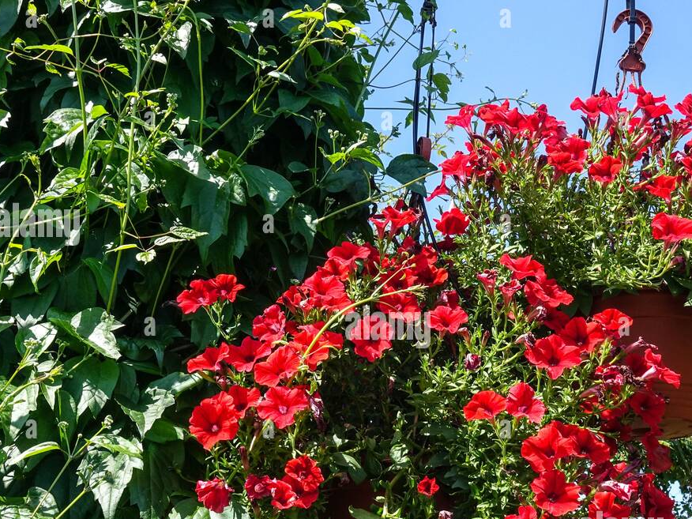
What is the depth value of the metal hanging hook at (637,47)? 1.50 m
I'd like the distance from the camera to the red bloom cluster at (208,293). 1.36 m
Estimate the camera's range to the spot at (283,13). 1.51 m
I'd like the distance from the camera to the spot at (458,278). 1.42 m
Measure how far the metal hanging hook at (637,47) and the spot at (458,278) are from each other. 0.37 m
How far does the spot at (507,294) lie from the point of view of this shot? 1.31 m
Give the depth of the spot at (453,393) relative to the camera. 1.33 m
